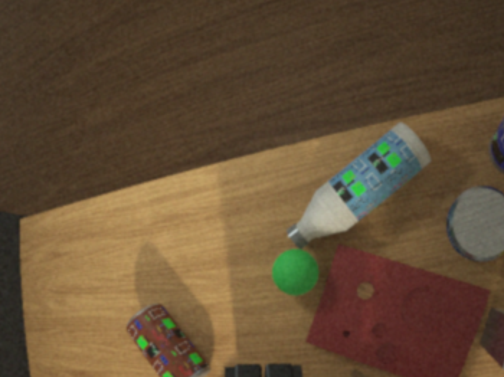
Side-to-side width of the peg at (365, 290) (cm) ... 2.0 centimetres
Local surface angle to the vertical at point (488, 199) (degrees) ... 90 deg
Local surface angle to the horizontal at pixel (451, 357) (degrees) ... 0 deg
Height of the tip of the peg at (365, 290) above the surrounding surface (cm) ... 0.7 centimetres
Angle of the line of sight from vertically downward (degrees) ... 24 deg
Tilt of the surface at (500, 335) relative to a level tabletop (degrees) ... 90 deg
